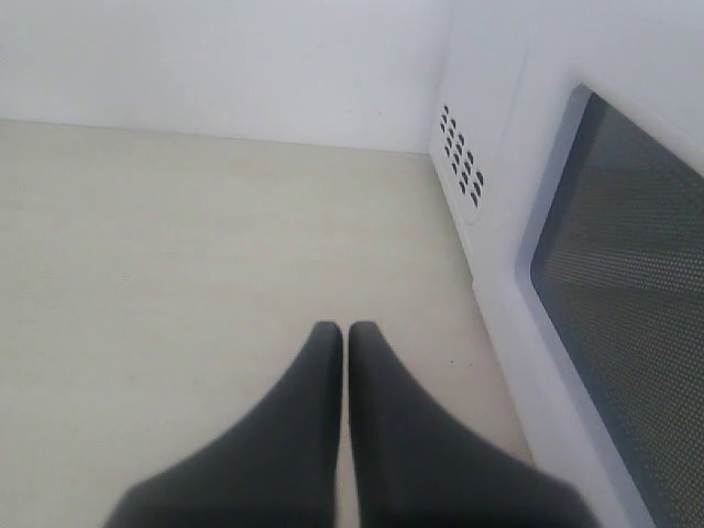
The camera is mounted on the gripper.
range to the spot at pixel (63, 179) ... 56.6 cm.
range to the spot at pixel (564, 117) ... 31.9 cm.
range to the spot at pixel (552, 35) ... 33.5 cm.
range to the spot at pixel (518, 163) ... 37.7 cm.
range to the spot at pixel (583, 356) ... 28.5 cm.
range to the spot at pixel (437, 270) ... 48.8 cm.
